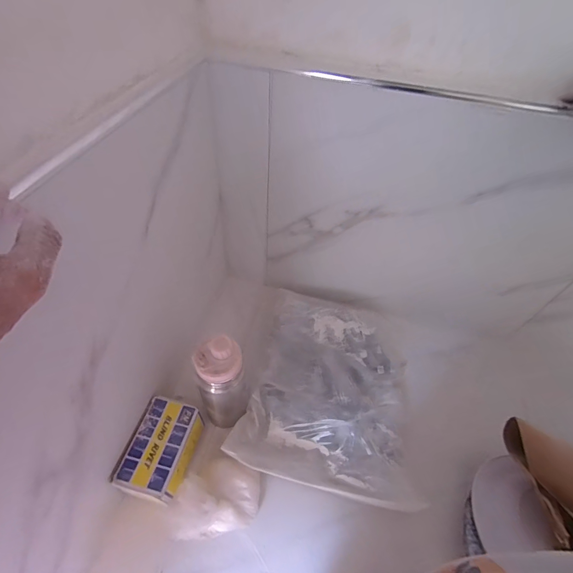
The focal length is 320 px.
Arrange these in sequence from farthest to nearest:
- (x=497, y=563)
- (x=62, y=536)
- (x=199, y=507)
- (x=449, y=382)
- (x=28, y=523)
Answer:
(x=449, y=382)
(x=199, y=507)
(x=62, y=536)
(x=28, y=523)
(x=497, y=563)

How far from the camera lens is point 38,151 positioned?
10.75 inches

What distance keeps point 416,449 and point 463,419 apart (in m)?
0.123

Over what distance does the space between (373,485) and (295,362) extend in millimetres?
254

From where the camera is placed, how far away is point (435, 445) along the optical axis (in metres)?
0.723

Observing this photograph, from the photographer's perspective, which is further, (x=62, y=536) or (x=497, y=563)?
(x=62, y=536)

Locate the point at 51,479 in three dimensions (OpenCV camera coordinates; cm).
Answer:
(-26.4, 21.7, 36.2)

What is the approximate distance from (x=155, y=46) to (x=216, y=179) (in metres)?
0.242

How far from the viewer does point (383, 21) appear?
0.438 m

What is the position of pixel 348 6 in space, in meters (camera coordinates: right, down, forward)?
(0.084, -0.380, 0.437)

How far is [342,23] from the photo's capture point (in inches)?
17.74

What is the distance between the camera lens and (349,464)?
525mm

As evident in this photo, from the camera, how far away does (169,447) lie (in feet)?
1.681

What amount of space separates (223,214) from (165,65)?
30.9 centimetres

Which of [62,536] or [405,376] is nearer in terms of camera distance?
[62,536]

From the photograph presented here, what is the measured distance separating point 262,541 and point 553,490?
463 mm

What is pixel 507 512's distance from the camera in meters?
0.525

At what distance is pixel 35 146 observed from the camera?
27.2 centimetres

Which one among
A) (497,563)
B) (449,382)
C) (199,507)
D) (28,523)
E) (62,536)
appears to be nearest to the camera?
(497,563)

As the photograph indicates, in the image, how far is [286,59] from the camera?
1.606ft

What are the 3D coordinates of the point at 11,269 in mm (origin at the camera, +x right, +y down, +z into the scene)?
(-153, -10, 179)

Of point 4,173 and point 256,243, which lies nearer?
point 4,173

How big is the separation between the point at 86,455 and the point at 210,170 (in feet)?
1.658
